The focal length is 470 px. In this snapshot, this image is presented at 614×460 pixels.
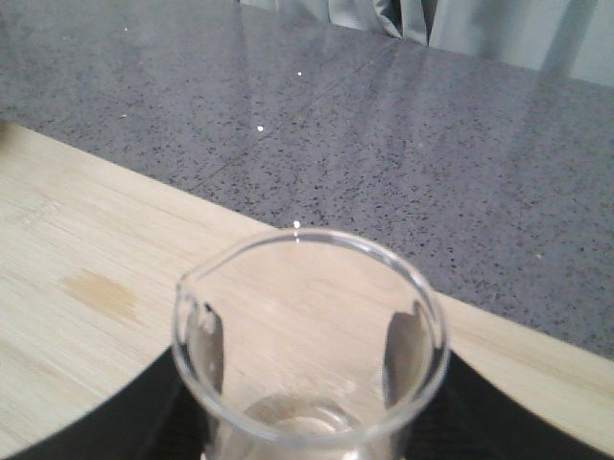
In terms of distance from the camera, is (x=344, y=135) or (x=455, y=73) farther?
(x=455, y=73)

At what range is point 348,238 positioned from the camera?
10.0 centimetres

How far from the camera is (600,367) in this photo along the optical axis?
159mm

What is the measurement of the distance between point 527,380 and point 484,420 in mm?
97

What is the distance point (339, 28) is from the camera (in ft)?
1.623

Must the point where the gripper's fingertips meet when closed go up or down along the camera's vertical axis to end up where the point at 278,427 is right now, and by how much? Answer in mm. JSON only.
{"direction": "down", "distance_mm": 24}

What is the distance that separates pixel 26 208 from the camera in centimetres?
21.4

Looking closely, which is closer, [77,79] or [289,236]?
[289,236]

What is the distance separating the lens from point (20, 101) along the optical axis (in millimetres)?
333

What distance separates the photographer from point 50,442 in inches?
2.58

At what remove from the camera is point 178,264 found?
0.190m

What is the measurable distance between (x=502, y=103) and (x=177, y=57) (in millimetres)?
272

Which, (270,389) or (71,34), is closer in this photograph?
(270,389)

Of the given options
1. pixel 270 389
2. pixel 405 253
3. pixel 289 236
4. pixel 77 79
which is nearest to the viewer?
pixel 289 236

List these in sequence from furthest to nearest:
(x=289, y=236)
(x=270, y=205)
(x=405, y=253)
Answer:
(x=270, y=205)
(x=405, y=253)
(x=289, y=236)

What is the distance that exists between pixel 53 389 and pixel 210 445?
0.075 m

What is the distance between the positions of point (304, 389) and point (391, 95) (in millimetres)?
287

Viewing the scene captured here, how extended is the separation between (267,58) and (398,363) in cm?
36.4

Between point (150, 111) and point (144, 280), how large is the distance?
0.184 metres

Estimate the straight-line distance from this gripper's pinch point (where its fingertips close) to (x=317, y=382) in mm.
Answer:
24

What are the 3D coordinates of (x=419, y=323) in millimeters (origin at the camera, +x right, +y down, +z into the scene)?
(22, 21, 96)

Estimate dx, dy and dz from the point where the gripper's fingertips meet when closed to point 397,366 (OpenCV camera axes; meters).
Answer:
(0.019, 0.001, -0.012)

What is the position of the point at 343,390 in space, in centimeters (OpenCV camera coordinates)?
(1.0, 4.9, 13.4)

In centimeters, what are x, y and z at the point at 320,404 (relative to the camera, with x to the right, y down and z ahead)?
(0.3, 5.2, 13.2)

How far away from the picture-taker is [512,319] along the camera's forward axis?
0.199 m

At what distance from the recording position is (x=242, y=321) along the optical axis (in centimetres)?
11.1

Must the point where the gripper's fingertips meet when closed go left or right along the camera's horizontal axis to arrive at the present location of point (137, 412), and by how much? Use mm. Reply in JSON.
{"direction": "left", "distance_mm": 27}
